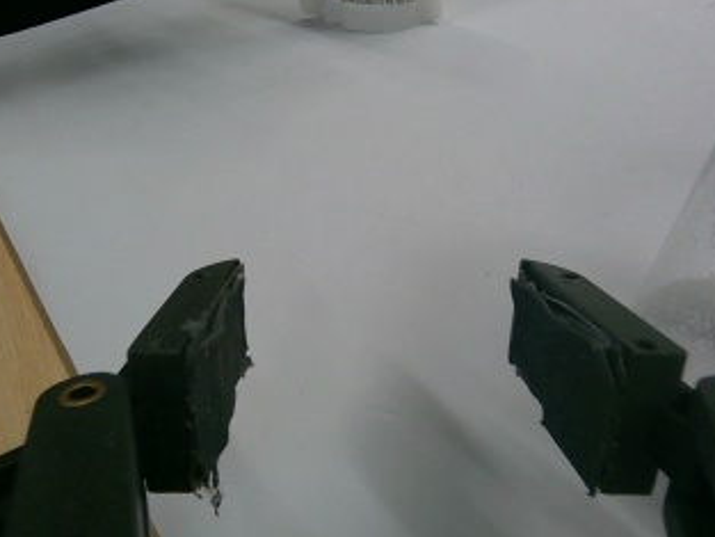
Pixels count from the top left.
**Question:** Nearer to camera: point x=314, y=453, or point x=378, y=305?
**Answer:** Point x=314, y=453.

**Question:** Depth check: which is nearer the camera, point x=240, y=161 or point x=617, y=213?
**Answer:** Point x=617, y=213.

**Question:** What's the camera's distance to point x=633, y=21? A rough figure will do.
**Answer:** ~287 mm.

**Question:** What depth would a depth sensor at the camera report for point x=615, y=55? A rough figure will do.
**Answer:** ~262 mm.

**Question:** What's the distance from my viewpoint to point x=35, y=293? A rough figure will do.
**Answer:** ~180 mm.

